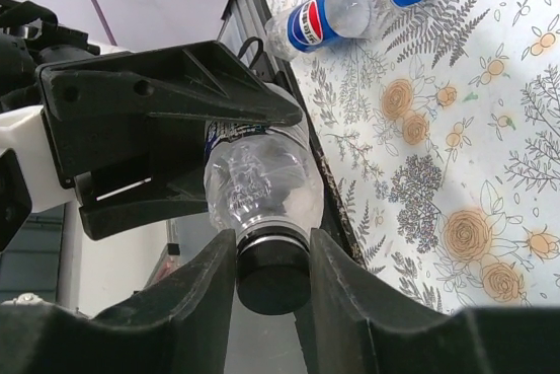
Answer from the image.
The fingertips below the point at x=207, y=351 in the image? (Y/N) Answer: N.
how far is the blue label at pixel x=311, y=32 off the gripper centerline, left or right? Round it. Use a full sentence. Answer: Taken left-right from the claw, the blue label at pixel x=311, y=32 is located 4 centimeters to the right.
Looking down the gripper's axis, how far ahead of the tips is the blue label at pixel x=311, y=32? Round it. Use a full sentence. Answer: In the gripper's forward direction, the gap from the tips to the blue label at pixel x=311, y=32 measures 32 centimeters.
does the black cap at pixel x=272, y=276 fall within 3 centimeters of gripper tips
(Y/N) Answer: Y
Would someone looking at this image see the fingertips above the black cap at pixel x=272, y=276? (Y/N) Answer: Y.
